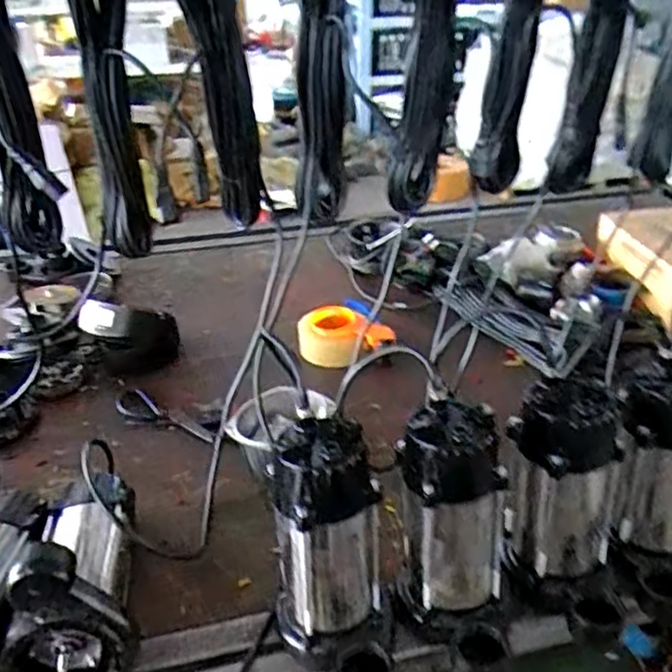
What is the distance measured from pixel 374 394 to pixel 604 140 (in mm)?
500

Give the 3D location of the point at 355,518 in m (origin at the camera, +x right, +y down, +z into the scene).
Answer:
(0.018, 0.169, 0.611)

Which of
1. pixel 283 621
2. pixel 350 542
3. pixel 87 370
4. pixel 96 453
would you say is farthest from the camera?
pixel 87 370

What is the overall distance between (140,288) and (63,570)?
0.93m

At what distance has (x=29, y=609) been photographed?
0.58 meters

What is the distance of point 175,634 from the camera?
0.71 m

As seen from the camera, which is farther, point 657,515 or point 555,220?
point 555,220

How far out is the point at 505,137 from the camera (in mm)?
876

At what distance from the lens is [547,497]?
67.6 cm

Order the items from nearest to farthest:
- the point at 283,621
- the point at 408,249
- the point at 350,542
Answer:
the point at 350,542 < the point at 283,621 < the point at 408,249

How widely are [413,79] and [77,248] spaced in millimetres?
864

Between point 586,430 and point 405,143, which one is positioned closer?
point 586,430

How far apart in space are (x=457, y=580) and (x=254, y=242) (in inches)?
40.76

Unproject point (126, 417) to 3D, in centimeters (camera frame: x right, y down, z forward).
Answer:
(-32.2, 12.4, 100.7)

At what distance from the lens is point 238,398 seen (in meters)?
0.92

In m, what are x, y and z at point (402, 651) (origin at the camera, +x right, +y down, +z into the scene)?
(0.069, 0.324, 0.685)

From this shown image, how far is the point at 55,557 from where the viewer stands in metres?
0.59

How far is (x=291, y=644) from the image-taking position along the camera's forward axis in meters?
0.68

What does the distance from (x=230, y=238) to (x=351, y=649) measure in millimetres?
1064

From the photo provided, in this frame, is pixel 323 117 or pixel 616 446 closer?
pixel 616 446

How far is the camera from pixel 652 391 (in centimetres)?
67.2

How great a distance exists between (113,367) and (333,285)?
0.60 m

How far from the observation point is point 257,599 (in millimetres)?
761
